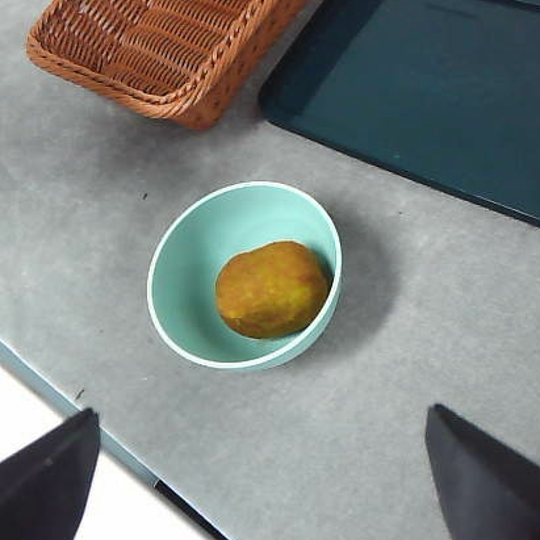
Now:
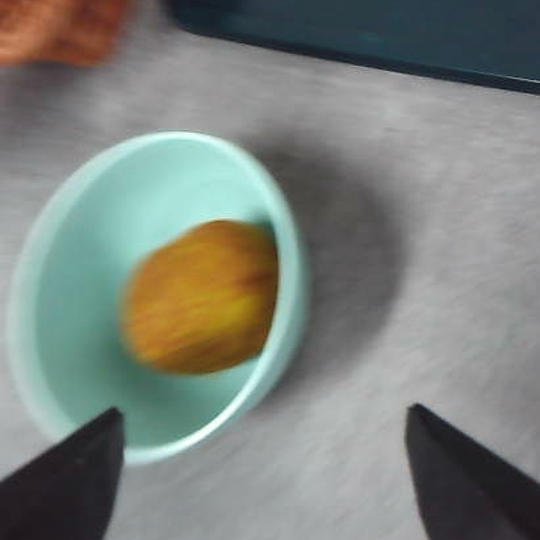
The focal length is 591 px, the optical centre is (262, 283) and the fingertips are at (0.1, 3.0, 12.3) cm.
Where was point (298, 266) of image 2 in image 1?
[340, 275]
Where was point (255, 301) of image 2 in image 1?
[309, 292]
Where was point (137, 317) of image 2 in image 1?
[230, 288]
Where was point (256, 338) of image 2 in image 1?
[303, 317]
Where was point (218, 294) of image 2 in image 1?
[288, 282]
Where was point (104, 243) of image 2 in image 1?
[203, 243]
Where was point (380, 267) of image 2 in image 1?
[382, 293]
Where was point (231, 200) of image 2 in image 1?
[297, 232]
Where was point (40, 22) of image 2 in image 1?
[188, 96]
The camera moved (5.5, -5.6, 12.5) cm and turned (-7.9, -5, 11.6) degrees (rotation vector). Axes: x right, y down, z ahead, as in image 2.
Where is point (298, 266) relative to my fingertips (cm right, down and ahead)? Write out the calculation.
In image 1: (340, 275)
Lens distortion: small
Without the rotation = (340, 275) rotated by (7.9, 5, -11.6) degrees = (383, 171)
Disparity in y = 171 - 266 = -95 px
Pixels from centre = 171 - 283 = -112 px
Depth = (focal length × move down - pixels from centre × move ahead) / disparity = (591 × (-5.6) - (-112) × 12.5) / (-95) = (-3309.6 - (-1400)) / (-95) = -1909.6 / (-95) = 20.1 cm
Right of the camera = (x - centre x) × depth / focal length = (298 - 262) × 20.1 / 591 = 1.2 cm
Down from the camera = (y - centre y) × depth / focal length = (266 - 283) × 20.1 / 591 = -0.6 cm
Offset = (right, down, depth) - fingertips = (1.2, -0.6, 20.1) - (0.1, 3.0, 12.3) = (1.1, -3.6, 7.8) cm
Between the fingers? no
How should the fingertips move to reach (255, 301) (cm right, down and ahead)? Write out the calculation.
In image 1: (309, 292)
Lens distortion: small
Without the rotation = (309, 292) rotated by (7.9, 5, -11.6) degrees = (354, 195)
Disparity in y = 195 - 301 = -106 px
Pixels from centre = 195 - 283 = -88 px
Depth = (focal length × move down - pixels from centre × move ahead) / disparity = (591 × (-5.6) - (-88) × 12.5) / (-106) = (-3309.6 - (-1100)) / (-106) = -2209.6 / (-106) = 20.8 cm
Right of the camera = (x - centre x) × depth / focal length = (255 - 262) × 20.8 / 591 = -0.2 cm
Down from the camera = (y - centre y) × depth / focal length = (301 - 283) × 20.8 / 591 = 0.6 cm
Offset = (right, down, depth) - fingertips = (-0.2, 0.6, 20.8) - (0.1, 3.0, 12.3) = (-0.3, -2.4, 8.5) cm
Between the fingers? no
